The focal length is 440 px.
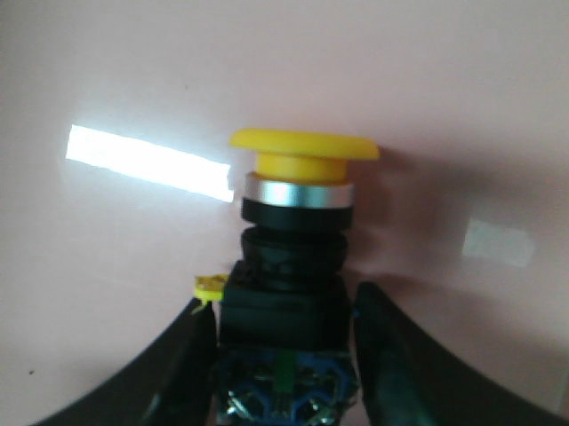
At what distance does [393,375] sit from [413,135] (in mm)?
76

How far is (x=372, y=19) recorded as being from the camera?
0.132 m

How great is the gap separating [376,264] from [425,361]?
60 mm

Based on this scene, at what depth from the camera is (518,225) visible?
13.5 centimetres

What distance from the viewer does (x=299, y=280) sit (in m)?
0.101

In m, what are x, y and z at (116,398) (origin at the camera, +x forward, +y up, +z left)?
(0.069, -0.031, 0.026)

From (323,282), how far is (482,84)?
80mm

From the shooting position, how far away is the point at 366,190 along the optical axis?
5.31 inches

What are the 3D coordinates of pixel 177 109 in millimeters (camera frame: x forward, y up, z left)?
(134, 28, 32)

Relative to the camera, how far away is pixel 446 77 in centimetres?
13.3

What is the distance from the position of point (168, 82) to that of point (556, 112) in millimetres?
117

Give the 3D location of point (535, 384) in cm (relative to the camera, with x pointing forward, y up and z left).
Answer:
(13.8, -5.7, -7.9)

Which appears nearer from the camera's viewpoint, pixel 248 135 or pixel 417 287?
pixel 248 135

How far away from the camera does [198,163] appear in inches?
5.30

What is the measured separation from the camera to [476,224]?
5.32 inches

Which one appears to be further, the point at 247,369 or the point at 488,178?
the point at 488,178

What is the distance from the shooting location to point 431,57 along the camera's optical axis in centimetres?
13.3

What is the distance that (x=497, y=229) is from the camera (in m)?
0.135

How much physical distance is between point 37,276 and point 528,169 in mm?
154

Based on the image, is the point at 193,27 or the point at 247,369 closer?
the point at 247,369

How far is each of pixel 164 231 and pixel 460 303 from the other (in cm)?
9.4
